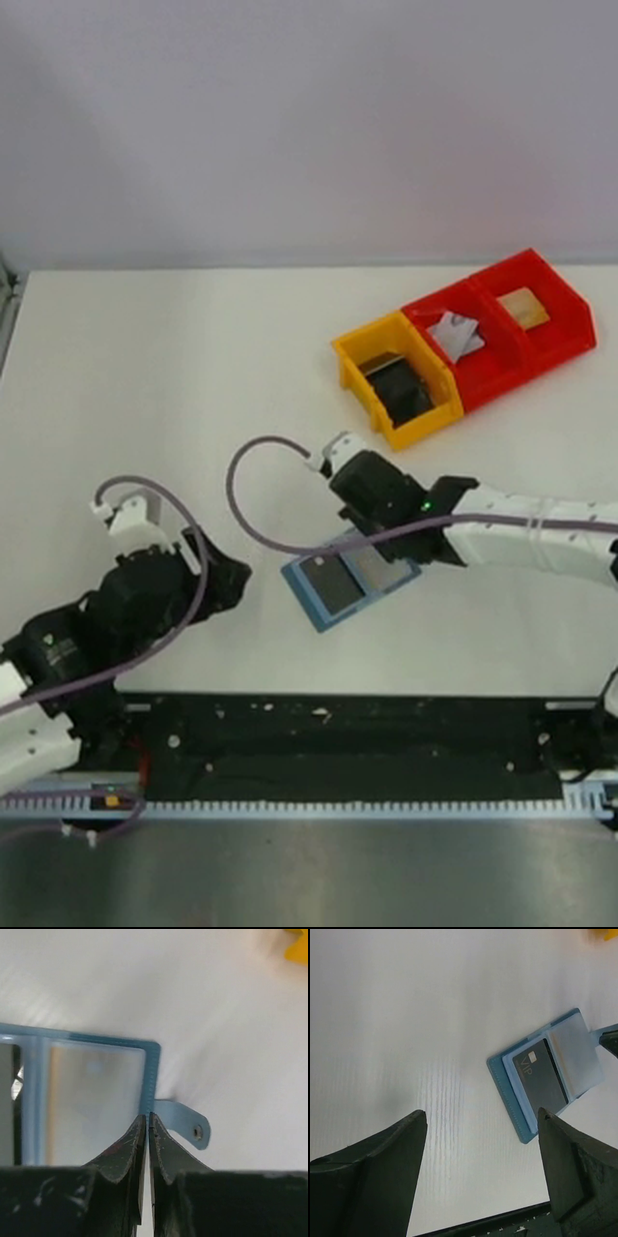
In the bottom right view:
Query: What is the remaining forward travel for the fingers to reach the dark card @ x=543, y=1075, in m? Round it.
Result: Approximately 0.11 metres
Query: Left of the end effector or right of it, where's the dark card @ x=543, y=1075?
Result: Right
